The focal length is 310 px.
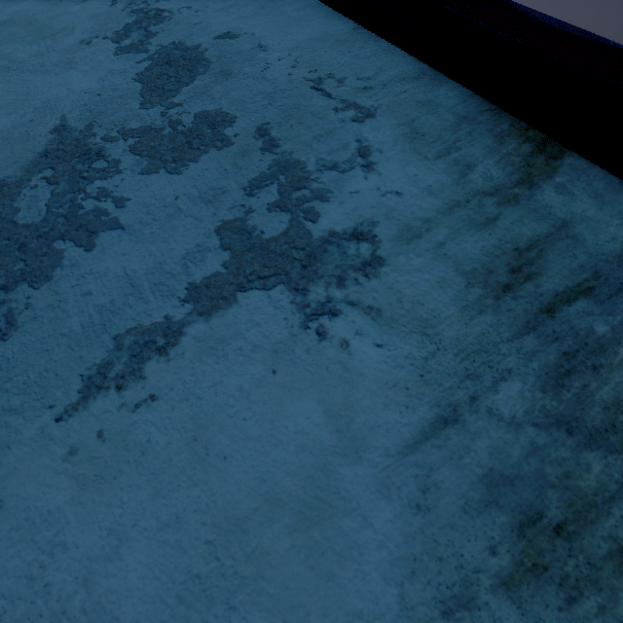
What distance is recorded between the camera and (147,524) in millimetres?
438

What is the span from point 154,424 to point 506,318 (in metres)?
0.62

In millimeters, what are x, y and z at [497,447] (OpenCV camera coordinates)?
(271, 197, 452)

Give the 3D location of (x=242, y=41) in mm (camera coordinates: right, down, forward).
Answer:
(-233, -917, 1058)

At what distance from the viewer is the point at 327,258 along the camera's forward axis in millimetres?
625

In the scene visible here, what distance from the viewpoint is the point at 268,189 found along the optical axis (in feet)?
2.38

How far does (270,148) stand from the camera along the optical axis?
79 cm

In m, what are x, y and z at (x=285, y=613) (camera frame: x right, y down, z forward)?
(-0.03, 0.37, 0.39)

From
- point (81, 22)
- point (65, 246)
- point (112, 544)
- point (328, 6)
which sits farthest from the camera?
point (81, 22)

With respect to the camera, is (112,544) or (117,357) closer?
(112,544)

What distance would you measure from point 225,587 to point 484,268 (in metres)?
0.65

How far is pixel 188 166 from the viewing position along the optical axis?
78 centimetres

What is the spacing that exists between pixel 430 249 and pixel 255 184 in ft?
1.40

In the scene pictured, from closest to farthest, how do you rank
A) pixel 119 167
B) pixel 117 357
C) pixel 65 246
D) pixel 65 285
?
pixel 117 357 → pixel 65 285 → pixel 65 246 → pixel 119 167

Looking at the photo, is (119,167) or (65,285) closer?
(65,285)

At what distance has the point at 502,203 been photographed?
25.9 inches

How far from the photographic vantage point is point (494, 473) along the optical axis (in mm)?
438

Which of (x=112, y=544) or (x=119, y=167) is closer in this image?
(x=112, y=544)

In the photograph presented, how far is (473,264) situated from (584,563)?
1.49 feet

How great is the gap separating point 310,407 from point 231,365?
0.50ft

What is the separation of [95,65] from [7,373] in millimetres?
1075

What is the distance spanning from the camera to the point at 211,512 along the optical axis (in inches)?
17.3

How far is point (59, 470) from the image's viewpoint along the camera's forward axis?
48 centimetres
